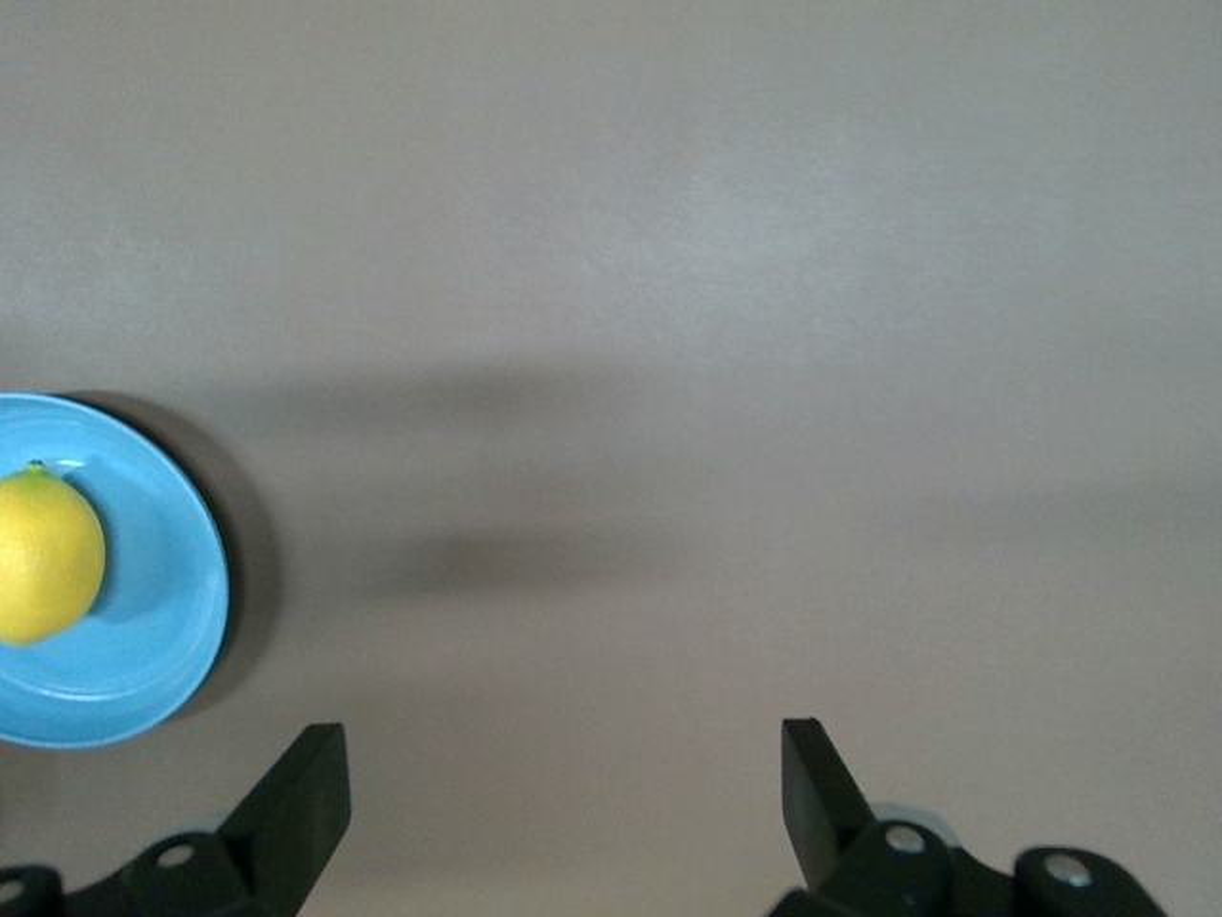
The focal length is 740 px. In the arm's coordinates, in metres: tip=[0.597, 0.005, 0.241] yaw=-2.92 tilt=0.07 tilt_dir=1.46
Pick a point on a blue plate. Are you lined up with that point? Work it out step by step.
Blue plate: pixel (100, 682)
Spot straight below the gripper: (601, 490)
Offset right in the image ≈ -0.288 m
Offset up in the image ≈ -0.109 m
Image right, in the arm's axes = (cos(yaw), sin(yaw)) = (cos(-2.92), sin(-2.92)) = (-0.976, -0.220)
Image up, in the arm's axes = (-sin(yaw), cos(yaw)) = (0.220, -0.976)
Move = offset right × image right + offset up × image up = -0.288 × (-0.976, -0.220) + (-0.109) × (0.220, -0.976) = (0.257, 0.170) m
Goal = tip + move = (0.597, 0.005) + (0.257, 0.170) = (0.854, 0.175) m
Length of the move = √(0.257² + 0.170²) = 0.308 m
Lined up (within 0.02 m)? 0.308 ≥ 0.02, so no
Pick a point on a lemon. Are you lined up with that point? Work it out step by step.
Lemon: pixel (52, 543)
Spot straight below the gripper: (601, 490)
Offset right in the image ≈ -0.270 m
Offset up in the image ≈ -0.014 m
Image right, in the arm's axes = (cos(yaw), sin(yaw)) = (cos(-2.92), sin(-2.92)) = (-0.976, -0.220)
Image up, in the arm's axes = (-sin(yaw), cos(yaw)) = (0.220, -0.976)
Move = offset right × image right + offset up × image up = -0.270 × (-0.976, -0.220) + (-0.014) × (0.220, -0.976) = (0.260, 0.073) m
Goal = tip + move = (0.597, 0.005) + (0.260, 0.073) = (0.857, 0.078) m
Length of the move = √(0.260² + 0.073²) = 0.270 m
Lined up (within 0.02 m)? 0.270 ≥ 0.02, so no
